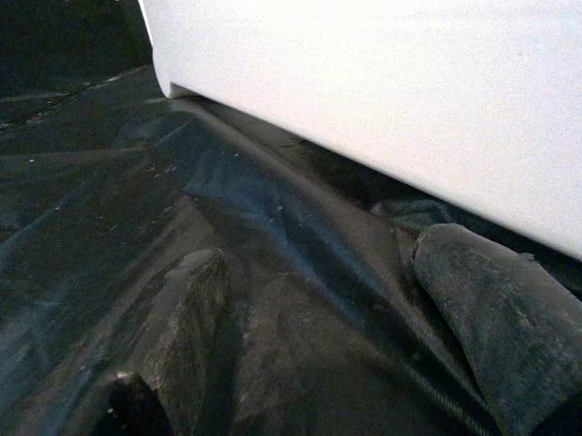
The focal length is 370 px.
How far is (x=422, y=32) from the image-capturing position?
93 millimetres

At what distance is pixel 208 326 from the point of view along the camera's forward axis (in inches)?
3.24

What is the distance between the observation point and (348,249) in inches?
4.92

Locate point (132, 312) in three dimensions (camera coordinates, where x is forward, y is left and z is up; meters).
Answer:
(0.070, 0.030, -0.018)

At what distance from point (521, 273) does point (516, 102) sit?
41mm

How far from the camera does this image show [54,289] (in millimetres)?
135

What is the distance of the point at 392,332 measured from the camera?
0.308 feet

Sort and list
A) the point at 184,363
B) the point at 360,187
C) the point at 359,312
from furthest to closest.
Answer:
the point at 360,187 > the point at 359,312 > the point at 184,363

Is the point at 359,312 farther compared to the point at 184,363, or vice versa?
the point at 359,312

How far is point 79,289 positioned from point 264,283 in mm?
71

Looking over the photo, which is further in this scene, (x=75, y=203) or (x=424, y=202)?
(x=75, y=203)

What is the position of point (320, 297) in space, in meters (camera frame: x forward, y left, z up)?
(0.111, -0.008, -0.024)

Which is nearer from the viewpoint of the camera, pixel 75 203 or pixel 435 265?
pixel 435 265

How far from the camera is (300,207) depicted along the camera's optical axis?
150mm

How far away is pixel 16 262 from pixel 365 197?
0.143 meters

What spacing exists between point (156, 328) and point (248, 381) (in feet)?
0.117

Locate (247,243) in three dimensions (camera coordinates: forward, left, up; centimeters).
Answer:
(14.0, 1.7, -1.0)

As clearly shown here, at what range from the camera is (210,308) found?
0.084 m

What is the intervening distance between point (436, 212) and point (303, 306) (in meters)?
0.056

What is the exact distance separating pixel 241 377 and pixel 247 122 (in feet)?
0.480

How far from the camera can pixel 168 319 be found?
0.216 ft

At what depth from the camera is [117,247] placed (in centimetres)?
15.3

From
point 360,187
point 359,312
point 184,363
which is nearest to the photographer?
point 184,363
